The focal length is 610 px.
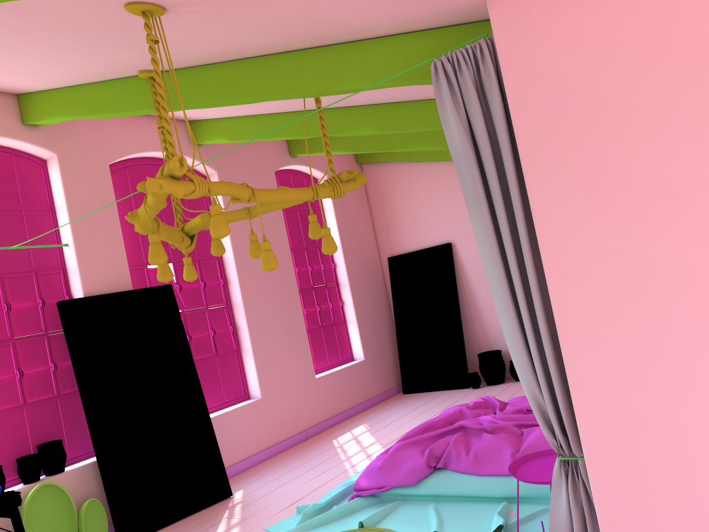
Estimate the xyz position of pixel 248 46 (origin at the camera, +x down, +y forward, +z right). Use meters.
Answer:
(-1.39, 3.76, -0.65)

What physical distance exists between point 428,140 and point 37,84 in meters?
4.32

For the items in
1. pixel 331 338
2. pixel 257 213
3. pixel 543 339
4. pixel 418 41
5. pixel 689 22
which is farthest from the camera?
pixel 331 338

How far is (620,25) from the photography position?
2.51 m

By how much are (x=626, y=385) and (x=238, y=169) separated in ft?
20.2

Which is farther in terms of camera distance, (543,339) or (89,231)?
(89,231)

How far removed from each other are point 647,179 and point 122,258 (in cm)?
514

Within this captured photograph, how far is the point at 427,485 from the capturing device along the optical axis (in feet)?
15.9

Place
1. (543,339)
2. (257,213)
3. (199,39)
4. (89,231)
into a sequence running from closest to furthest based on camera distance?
(543,339)
(199,39)
(257,213)
(89,231)

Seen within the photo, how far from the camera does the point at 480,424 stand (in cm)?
535

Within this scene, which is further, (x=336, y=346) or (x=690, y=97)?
(x=336, y=346)

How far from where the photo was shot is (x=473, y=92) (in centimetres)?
292

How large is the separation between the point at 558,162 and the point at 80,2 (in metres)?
2.39

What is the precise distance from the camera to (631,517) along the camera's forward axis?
8.70 feet

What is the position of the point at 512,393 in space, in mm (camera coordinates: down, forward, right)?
(1604, 8209, 2106)

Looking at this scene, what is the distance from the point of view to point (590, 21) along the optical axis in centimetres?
257

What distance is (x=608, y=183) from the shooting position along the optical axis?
2.59 m

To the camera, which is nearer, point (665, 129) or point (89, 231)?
point (665, 129)

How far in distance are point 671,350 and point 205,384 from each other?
18.2 ft

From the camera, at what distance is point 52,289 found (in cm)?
579

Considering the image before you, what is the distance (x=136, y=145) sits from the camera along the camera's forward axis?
261 inches

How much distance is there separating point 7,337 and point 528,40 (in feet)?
16.1

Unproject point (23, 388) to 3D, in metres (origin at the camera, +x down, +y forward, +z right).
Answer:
(1.02, 5.39, -2.90)
